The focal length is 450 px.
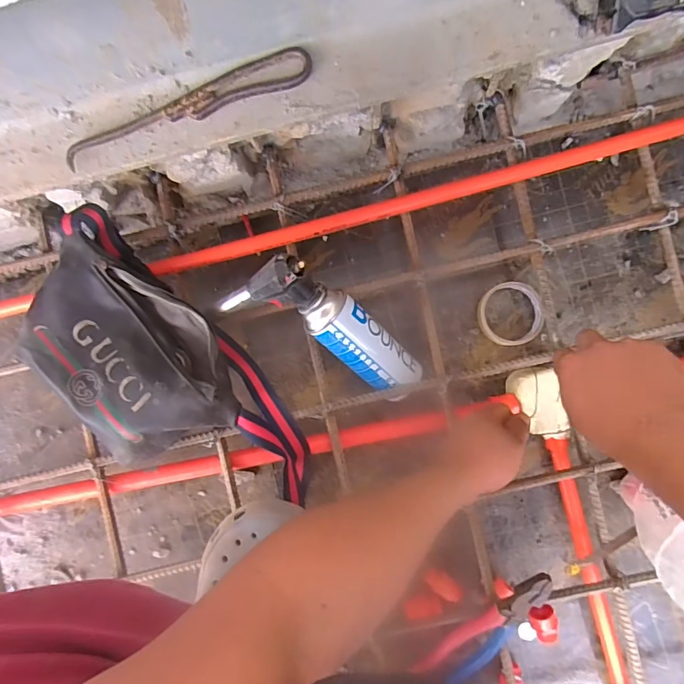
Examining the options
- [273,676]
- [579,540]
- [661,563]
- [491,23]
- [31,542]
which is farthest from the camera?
[31,542]

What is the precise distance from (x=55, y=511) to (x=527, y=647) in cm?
72.8

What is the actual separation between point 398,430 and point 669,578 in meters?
0.35

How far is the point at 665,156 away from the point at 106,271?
2.476 ft

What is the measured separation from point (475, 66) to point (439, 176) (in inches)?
8.24

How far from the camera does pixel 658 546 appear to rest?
524 mm

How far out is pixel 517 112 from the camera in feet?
2.03

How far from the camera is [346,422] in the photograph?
65.8 centimetres

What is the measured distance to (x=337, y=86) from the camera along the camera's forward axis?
0.46 meters

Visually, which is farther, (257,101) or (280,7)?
(257,101)

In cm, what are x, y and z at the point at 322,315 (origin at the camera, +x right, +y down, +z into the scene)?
(-2.3, -3.1, 53.3)

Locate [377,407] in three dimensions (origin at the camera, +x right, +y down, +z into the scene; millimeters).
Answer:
(52, 96, 659)

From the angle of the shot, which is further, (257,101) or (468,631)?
(468,631)

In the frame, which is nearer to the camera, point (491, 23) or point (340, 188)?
point (491, 23)

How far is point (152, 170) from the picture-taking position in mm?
604

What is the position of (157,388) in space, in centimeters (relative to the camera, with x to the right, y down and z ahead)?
(-21.3, 5.4, 51.9)

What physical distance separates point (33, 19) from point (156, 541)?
64.0cm

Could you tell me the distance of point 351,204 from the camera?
668 mm

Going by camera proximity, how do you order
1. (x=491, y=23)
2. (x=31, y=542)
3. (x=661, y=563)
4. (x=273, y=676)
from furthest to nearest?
(x=31, y=542) → (x=661, y=563) → (x=491, y=23) → (x=273, y=676)

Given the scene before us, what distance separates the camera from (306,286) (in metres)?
0.52

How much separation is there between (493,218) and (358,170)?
213 mm

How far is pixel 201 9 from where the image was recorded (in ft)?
1.27

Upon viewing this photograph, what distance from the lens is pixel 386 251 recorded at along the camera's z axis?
667 millimetres
